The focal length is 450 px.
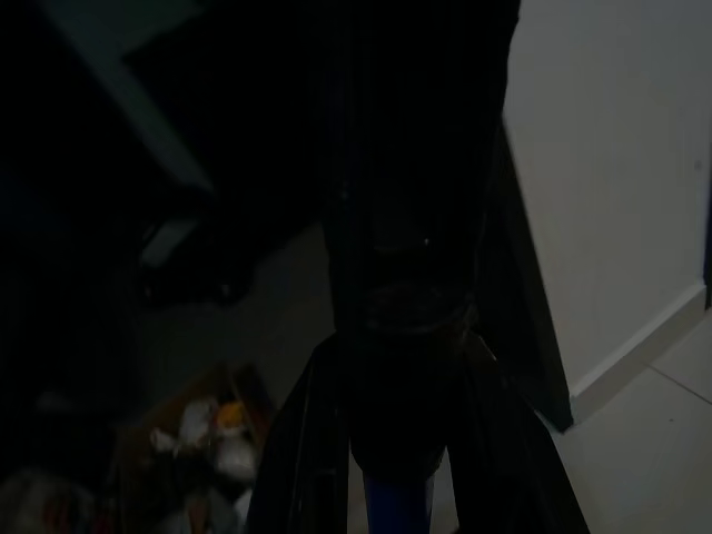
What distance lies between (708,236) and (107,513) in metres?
1.312

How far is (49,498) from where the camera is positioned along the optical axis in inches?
39.35

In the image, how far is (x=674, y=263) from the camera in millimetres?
776

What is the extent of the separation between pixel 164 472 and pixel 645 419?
94.0 centimetres

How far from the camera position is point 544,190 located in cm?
57.2

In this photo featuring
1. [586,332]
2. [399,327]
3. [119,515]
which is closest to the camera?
[399,327]

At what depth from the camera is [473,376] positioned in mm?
76

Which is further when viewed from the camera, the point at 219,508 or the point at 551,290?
the point at 219,508

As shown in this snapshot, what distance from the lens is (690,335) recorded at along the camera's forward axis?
884mm

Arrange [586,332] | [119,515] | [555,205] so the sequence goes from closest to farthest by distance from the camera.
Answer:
[555,205] → [586,332] → [119,515]

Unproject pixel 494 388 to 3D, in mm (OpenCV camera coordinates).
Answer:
(23, 20, 75)

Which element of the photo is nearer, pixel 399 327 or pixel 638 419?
pixel 399 327

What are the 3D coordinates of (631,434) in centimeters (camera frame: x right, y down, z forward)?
(51.6, 30.9, 83.6)

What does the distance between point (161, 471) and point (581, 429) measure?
0.835m

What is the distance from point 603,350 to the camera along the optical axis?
2.607ft

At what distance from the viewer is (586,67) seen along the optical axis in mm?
516

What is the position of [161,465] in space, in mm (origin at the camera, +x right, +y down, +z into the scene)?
(-389, 403, 923)

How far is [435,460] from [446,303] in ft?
0.145

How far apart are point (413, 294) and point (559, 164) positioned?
22.53 inches

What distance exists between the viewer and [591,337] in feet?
2.505

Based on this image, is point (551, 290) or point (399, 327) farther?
point (551, 290)

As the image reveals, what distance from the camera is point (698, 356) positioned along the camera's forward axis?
2.911 ft

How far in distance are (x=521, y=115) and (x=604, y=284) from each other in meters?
0.360
